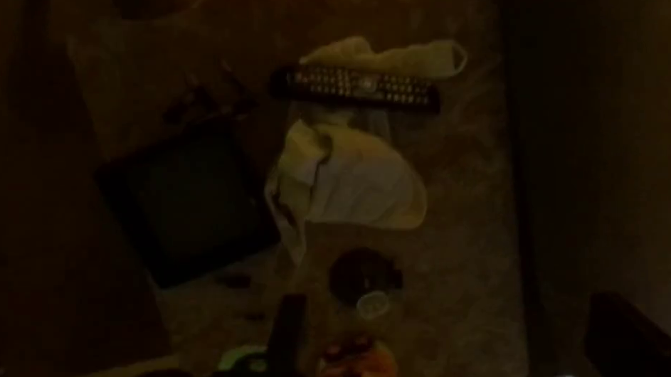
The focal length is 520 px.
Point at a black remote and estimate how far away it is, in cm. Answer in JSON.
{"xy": [356, 88], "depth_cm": 61.3}
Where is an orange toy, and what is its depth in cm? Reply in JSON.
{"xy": [370, 368], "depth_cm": 74.6}
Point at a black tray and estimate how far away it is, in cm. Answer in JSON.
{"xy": [192, 206], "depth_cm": 69.2}
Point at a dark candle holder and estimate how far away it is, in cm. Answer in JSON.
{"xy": [356, 274], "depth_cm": 74.4}
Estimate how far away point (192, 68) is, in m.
0.627
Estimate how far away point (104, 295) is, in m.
1.265
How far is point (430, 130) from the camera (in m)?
0.691
